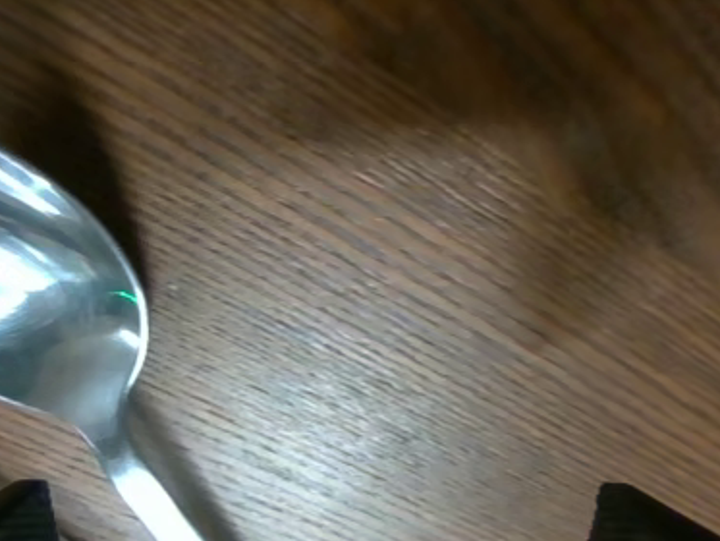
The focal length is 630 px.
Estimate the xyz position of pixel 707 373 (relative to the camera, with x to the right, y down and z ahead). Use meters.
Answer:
(0.066, 0.020, 0.122)

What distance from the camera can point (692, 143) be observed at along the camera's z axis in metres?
0.102

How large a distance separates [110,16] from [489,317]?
3.00 inches

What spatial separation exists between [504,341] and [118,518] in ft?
0.272

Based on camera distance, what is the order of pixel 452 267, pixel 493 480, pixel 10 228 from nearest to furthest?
1. pixel 10 228
2. pixel 452 267
3. pixel 493 480

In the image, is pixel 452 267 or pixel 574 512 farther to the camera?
pixel 574 512

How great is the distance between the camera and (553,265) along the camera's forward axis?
108mm

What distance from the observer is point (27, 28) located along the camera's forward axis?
83 mm

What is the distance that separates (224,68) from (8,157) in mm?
32

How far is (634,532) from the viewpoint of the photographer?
8.5 centimetres

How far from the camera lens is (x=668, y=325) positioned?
0.117 metres

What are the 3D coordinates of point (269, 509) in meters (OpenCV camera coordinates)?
(-0.018, 0.048, 0.124)

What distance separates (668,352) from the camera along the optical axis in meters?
0.119

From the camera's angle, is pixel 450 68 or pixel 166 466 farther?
pixel 166 466

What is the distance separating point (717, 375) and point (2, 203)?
127 mm

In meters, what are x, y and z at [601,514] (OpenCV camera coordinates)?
(0.036, 0.036, 0.095)

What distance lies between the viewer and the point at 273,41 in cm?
8.8

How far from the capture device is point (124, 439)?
112mm

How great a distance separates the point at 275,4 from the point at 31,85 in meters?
0.036

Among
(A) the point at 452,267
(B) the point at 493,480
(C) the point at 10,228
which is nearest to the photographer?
(C) the point at 10,228

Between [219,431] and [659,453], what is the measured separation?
0.289 ft

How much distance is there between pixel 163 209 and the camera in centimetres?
9.6

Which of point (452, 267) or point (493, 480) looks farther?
point (493, 480)
